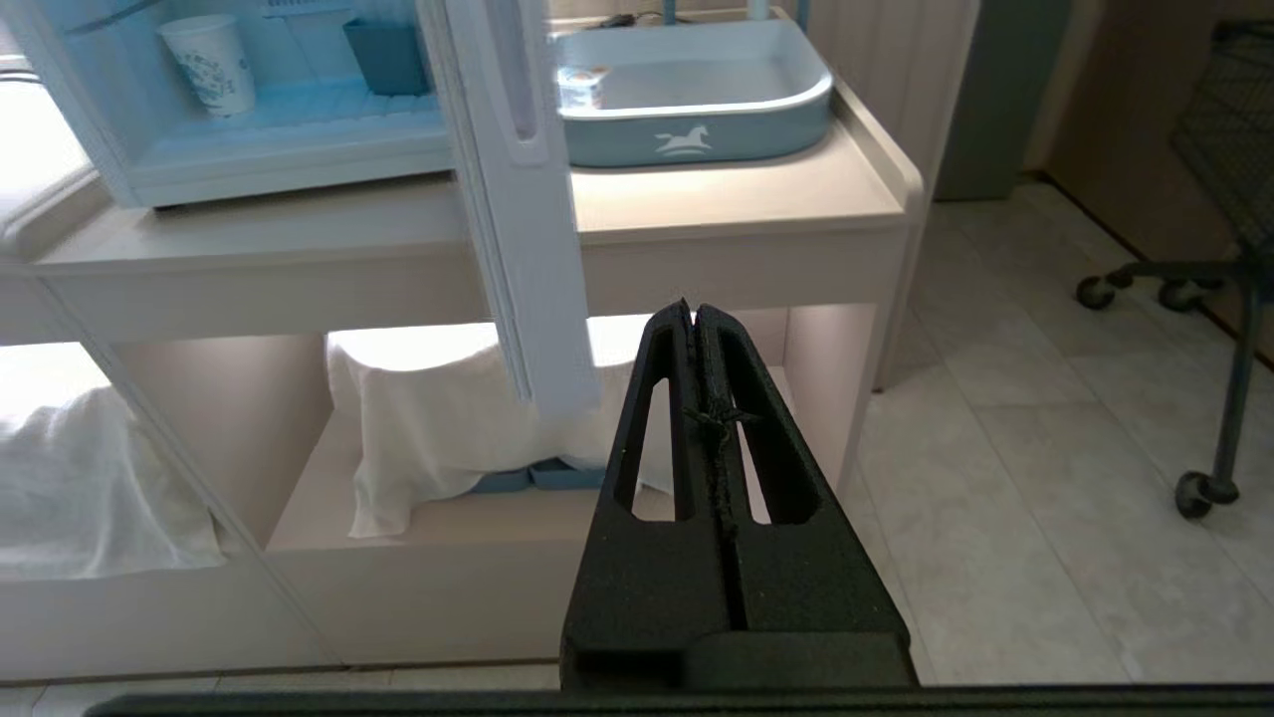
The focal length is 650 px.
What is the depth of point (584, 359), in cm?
35.7
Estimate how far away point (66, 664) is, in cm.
114.7
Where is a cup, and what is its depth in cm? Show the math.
Pixel: (201, 38)
Opposite edges: (184, 73), (245, 56)
Size in the image = sqrt((245 - 184)^2 + (73 - 56)^2) = 63 px
True size ≈ 6.3 cm
Depth = focal length * true size / size in the image = 650 * 6.3 / 63 = 65.0 cm
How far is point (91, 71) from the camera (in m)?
0.580
